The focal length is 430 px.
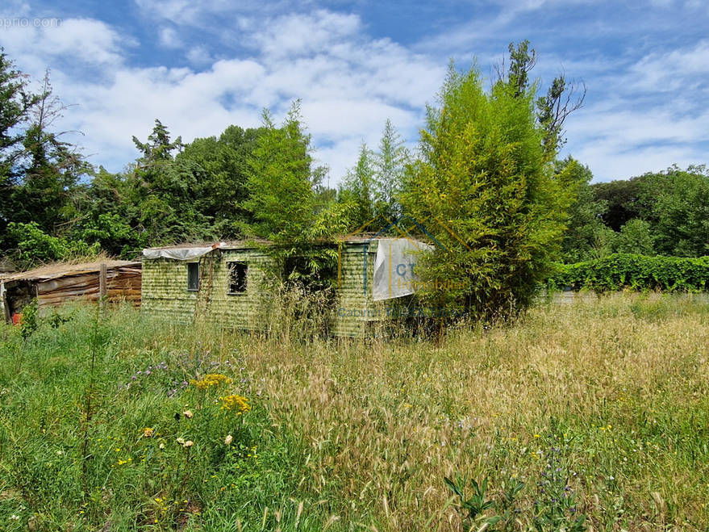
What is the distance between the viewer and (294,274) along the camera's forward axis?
8.28 metres

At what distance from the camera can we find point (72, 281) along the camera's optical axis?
45.9 feet

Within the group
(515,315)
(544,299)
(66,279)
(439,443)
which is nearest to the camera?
(439,443)

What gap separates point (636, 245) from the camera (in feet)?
78.3

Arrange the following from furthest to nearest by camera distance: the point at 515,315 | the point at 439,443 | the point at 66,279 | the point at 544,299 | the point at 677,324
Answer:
the point at 66,279 → the point at 544,299 → the point at 515,315 → the point at 677,324 → the point at 439,443

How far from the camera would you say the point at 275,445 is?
246 centimetres

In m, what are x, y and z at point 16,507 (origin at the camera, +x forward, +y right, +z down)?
(2.21, -1.56, 1.12)

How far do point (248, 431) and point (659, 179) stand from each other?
40.4m

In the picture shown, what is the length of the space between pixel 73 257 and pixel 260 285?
11980 millimetres

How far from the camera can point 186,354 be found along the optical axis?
15.1ft

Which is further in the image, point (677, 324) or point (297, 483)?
point (677, 324)

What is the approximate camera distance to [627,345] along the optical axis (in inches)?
173

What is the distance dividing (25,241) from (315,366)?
18127mm

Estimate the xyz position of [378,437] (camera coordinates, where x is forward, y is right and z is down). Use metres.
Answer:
(2.22, 0.13, 0.88)

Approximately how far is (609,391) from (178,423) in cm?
315

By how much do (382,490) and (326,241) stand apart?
6742mm

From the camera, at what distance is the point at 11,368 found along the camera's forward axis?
449 cm

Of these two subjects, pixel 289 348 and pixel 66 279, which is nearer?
pixel 289 348

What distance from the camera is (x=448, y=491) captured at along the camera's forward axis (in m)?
1.75

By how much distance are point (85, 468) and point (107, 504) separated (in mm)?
280

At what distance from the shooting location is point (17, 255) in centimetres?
1763

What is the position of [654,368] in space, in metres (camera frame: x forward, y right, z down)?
(3.62, 2.75, 0.94)

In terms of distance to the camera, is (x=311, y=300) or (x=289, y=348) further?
(x=311, y=300)
